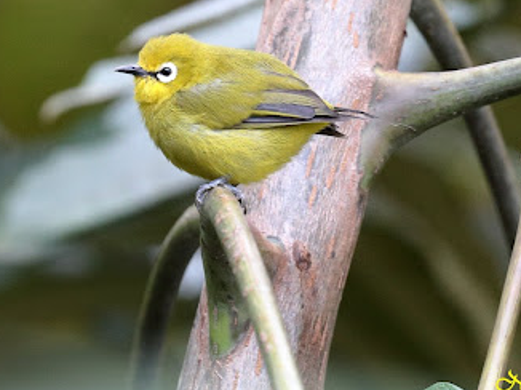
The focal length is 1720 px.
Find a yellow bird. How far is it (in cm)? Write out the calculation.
Location: (226, 107)
Opposite edges: (117, 69), (341, 136)
Size in the image = √((341 − 117)² + (136 − 69)²) = 234 px
Physical size ≈ 9.6 cm
Distance = focal length × physical size / size in the image = 1720 × 9.6 / 234 = 70.6 cm
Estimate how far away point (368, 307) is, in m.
1.123
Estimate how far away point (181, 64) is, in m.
0.759
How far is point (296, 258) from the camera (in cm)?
55.6
